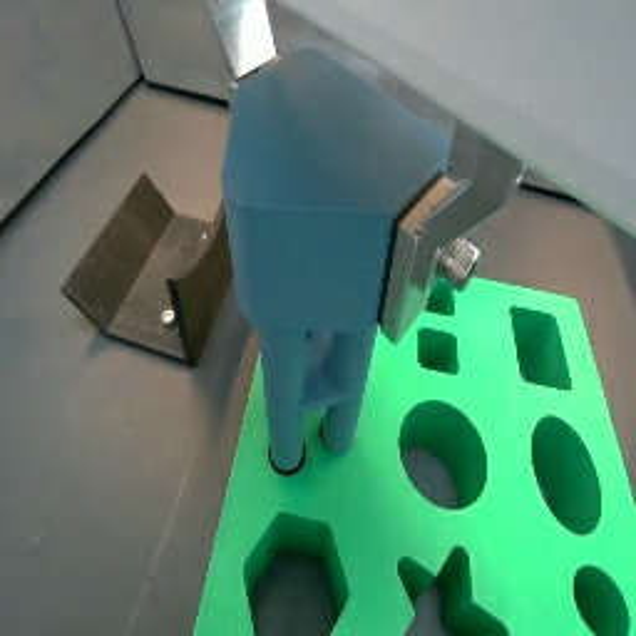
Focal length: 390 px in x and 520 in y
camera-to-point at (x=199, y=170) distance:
0.43 metres
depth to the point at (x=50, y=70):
0.43 metres
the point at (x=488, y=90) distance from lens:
0.07 metres
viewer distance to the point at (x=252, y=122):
0.13 metres
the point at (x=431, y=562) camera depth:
0.20 metres
